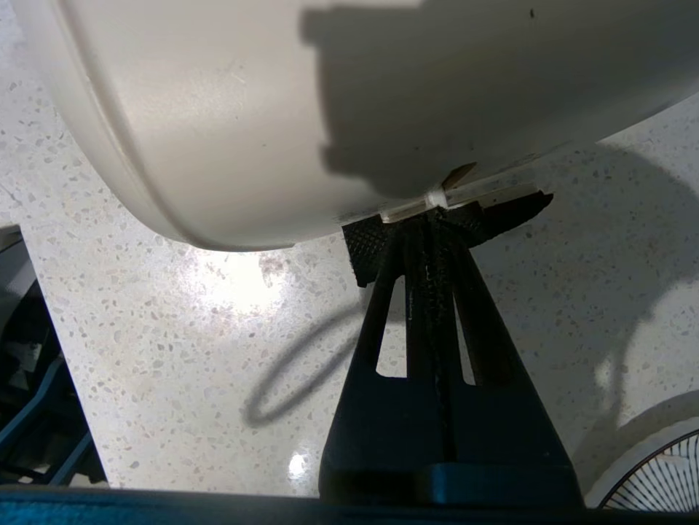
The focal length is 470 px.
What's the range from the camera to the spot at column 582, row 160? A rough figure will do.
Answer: 9 inches.
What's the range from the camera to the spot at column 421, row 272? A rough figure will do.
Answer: 4 inches.
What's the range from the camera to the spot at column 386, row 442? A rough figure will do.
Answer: 3 inches.
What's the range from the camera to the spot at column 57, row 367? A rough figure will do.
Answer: 33 inches.
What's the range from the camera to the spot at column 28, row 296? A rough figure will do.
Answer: 33 inches.
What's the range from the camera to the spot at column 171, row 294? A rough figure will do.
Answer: 9 inches.
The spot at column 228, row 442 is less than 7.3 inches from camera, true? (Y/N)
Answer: N.
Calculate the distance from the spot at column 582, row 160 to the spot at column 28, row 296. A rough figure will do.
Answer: 35 inches.
